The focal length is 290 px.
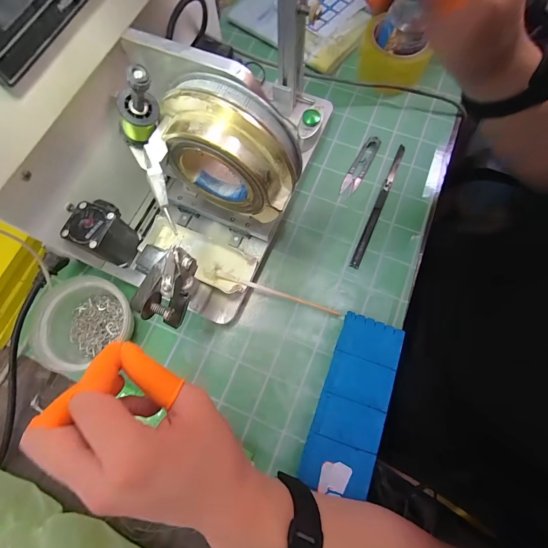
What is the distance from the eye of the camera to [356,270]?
364 millimetres

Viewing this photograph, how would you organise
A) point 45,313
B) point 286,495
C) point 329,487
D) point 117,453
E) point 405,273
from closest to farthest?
point 117,453
point 286,495
point 329,487
point 45,313
point 405,273

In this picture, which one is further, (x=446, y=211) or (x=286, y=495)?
(x=446, y=211)

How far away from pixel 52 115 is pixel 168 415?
22.0 centimetres

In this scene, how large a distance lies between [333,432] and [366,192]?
295mm

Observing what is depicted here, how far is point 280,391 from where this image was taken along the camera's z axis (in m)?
0.327

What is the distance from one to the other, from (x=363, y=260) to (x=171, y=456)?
11.43 inches

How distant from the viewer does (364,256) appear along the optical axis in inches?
14.53

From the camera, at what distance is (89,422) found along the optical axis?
16.6 centimetres

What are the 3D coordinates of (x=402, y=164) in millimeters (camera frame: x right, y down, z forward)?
(178, -151, 400)

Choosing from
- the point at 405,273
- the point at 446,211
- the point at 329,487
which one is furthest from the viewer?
the point at 446,211

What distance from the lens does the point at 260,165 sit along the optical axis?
0.209m

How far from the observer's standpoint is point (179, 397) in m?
0.199

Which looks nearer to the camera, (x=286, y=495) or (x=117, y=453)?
(x=117, y=453)

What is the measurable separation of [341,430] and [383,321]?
13.1 centimetres

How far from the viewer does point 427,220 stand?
377 mm

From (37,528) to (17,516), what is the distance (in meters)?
0.021

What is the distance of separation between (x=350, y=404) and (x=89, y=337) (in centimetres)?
29.5

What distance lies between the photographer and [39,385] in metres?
0.340

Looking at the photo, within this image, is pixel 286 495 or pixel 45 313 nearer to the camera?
pixel 286 495

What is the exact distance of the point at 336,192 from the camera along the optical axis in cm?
39.4

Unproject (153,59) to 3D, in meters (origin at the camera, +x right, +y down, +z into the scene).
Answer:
(-0.085, -0.152, 0.205)

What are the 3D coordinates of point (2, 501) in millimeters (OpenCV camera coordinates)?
(-243, 204, 260)
